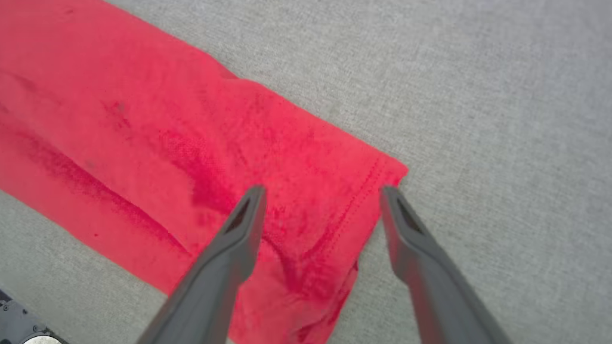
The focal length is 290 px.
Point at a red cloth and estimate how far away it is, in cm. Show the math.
Location: (99, 118)
Endpoints: (84, 242), (193, 48)
Span in pixels = sqrt((193 - 84)^2 + (242 - 48)^2) = 223 px
Actual span: about 13.4 cm
Distance from the camera = focal length * actual span / span in pixels = 290 * 13.4 / 223 = 17.4 cm
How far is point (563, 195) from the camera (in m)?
0.164
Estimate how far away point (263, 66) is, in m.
0.188
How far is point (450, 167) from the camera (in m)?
0.169
